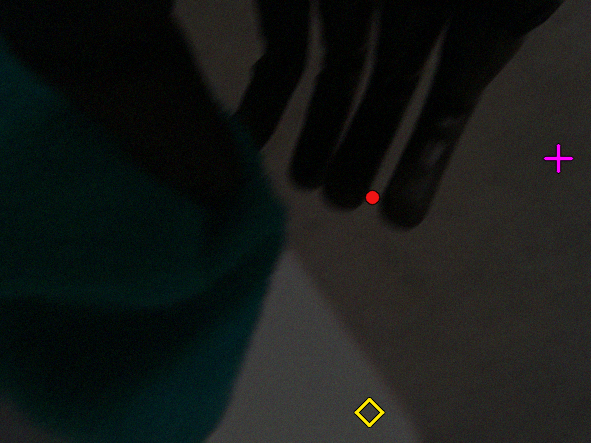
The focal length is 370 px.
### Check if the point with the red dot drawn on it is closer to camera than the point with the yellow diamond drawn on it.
no

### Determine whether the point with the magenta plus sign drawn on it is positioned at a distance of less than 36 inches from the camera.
yes

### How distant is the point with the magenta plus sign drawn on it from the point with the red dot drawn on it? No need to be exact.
11 inches

